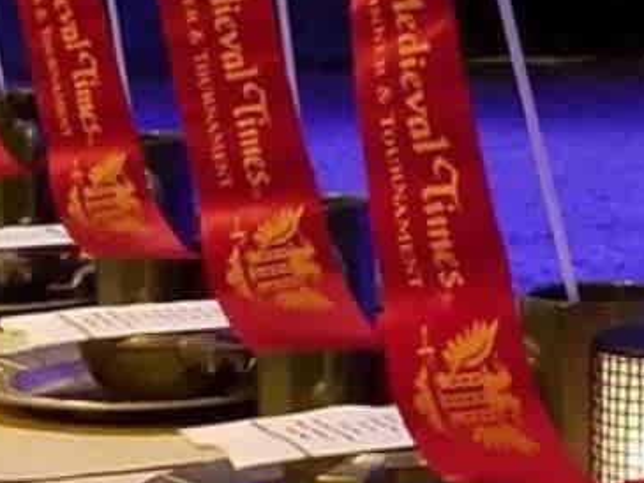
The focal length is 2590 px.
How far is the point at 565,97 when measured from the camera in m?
12.5

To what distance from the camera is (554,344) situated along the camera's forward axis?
1.65 meters

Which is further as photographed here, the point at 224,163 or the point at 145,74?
the point at 145,74

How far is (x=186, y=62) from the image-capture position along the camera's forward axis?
215 centimetres

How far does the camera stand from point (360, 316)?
1.96 m

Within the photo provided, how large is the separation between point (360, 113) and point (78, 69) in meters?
0.89

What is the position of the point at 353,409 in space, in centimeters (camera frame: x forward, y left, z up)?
(184, -2, -12)

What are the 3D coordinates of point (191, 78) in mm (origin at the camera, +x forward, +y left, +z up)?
(2147, 107, 135)

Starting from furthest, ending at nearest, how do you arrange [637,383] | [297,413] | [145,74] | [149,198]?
[145,74] > [149,198] > [297,413] > [637,383]

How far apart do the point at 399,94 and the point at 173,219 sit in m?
1.11

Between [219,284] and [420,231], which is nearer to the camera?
[420,231]

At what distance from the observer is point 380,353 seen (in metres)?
1.90

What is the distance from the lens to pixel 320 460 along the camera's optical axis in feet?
5.60

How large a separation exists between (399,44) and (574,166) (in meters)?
7.90

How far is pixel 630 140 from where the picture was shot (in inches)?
410

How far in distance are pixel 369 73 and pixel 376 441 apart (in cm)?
25

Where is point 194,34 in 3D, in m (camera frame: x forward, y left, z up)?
(2.14, 0.10, 0.17)

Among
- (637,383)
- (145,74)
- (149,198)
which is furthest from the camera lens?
(145,74)

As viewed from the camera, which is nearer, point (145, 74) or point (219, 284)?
point (219, 284)

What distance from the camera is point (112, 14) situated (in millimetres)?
2678

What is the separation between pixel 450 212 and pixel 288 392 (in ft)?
1.12

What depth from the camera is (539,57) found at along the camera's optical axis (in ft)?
49.7

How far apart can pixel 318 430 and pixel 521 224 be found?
6252 mm
